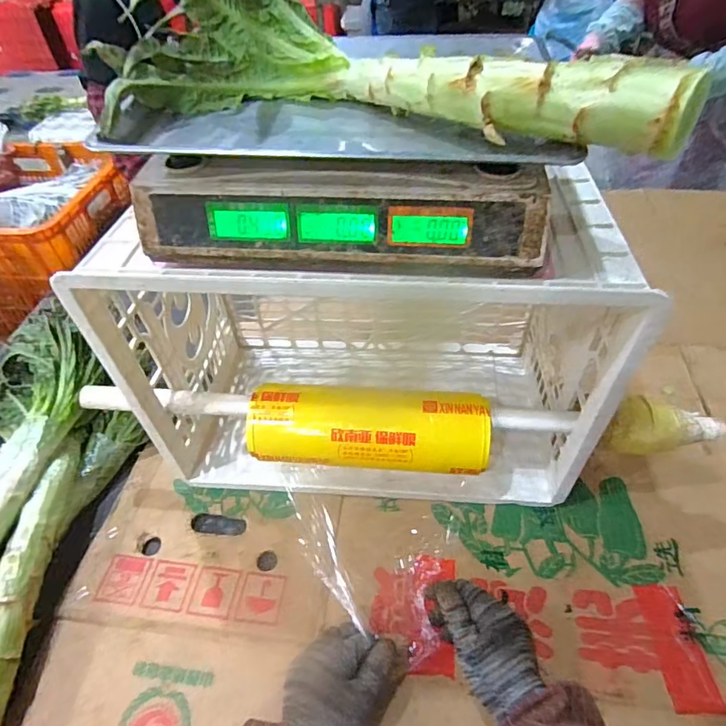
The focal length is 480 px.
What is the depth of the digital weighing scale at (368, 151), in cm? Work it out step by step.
Edge pixels: (94, 148), (585, 151)
Real size: about 46.8 cm
Size in the image = sqrt((585 - 94)^2 + (151 - 148)^2) = 491 px
Distance from the camera = focal length * real size / size in the image = 480 * 46.8 / 491 = 45.8 cm
